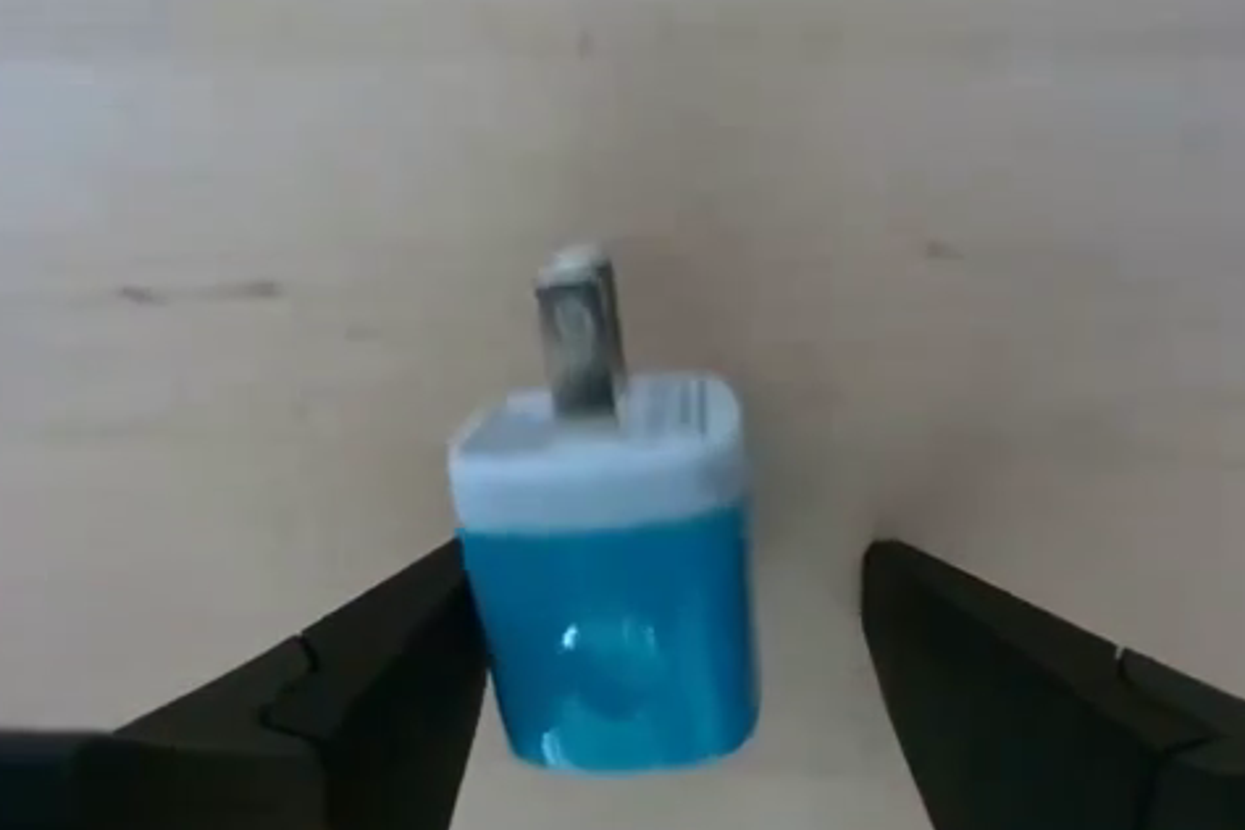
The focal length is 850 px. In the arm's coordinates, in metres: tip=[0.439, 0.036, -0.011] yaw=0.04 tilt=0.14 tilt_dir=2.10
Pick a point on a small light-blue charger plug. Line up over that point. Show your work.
Small light-blue charger plug: pixel (605, 597)
Going straight down, the gripper lands at: (677, 569)
Gap right in the image ≈ -0.008 m
Gap up in the image ≈ 0.009 m (measured parallel to the ground, though from here the point appears below the landing spot)
Image right, in the arm's axes = (cos(yaw), sin(yaw)) = (cos(0.04), sin(0.04)) = (0.999, 0.040)
Image up, in the arm's axes = (-sin(yaw), cos(yaw)) = (-0.040, 0.999)
Move = gap right · image right + gap up · image up = -0.008 · (0.999, 0.040) + 0.009 · (-0.040, 0.999) = (-0.008, 0.009) m
New position = tip + move = (0.439, 0.036) + (-0.008, 0.009) = (0.431, 0.045) m
Length of the move = √((-0.008)² + 0.009²) = 0.012 m
Lined up before the move (within 0.02 m)? 0.012 < 0.02, so yes
